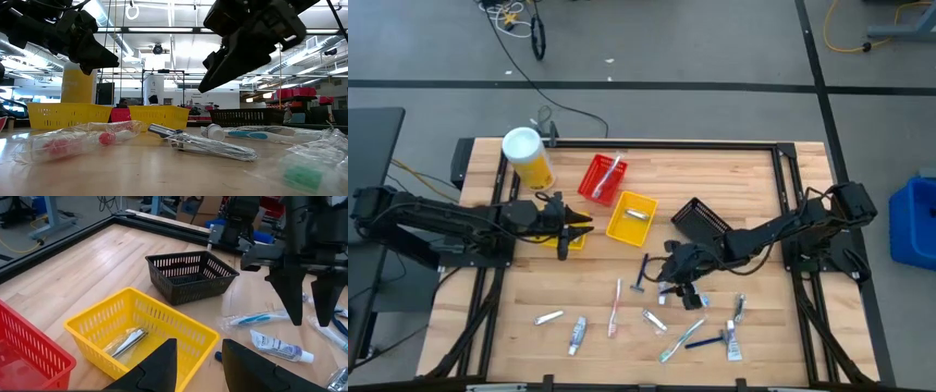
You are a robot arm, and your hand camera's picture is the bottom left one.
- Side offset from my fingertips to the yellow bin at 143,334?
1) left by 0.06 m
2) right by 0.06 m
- 1)
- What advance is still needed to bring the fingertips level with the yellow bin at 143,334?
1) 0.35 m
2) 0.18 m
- 2)
